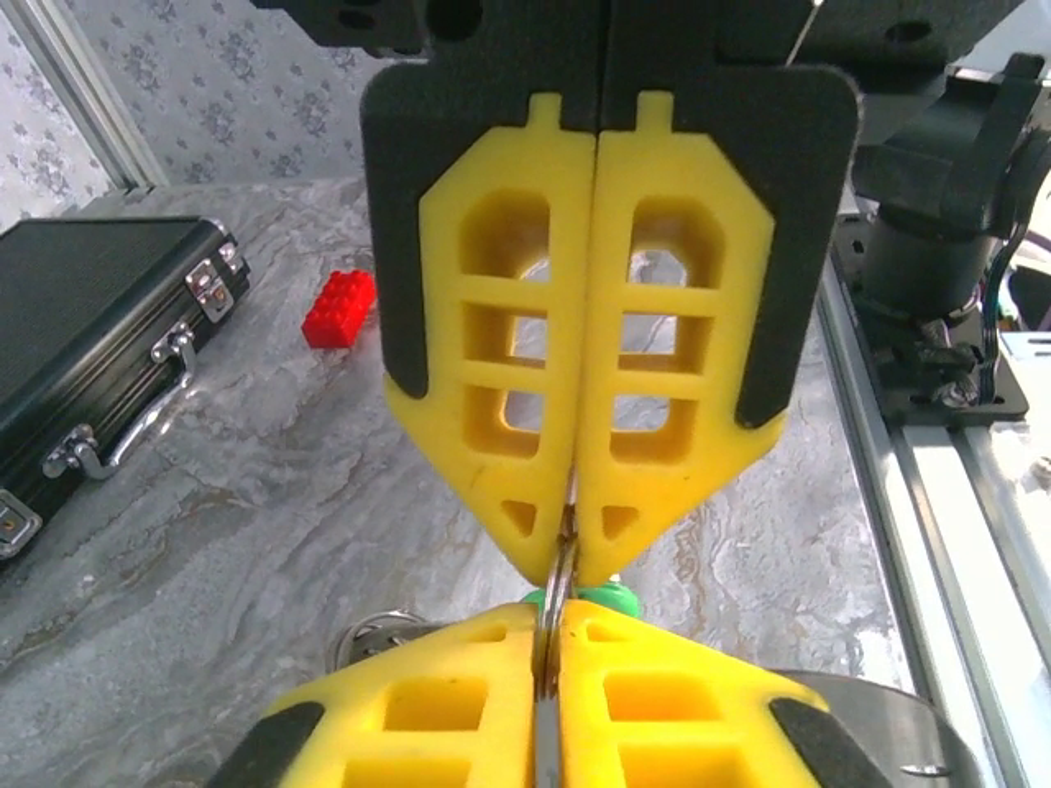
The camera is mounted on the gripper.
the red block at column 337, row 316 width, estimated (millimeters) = 36
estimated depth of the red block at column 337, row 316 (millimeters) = 443
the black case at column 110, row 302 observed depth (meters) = 0.405
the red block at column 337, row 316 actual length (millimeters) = 64
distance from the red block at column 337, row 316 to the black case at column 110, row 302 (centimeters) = 13.9
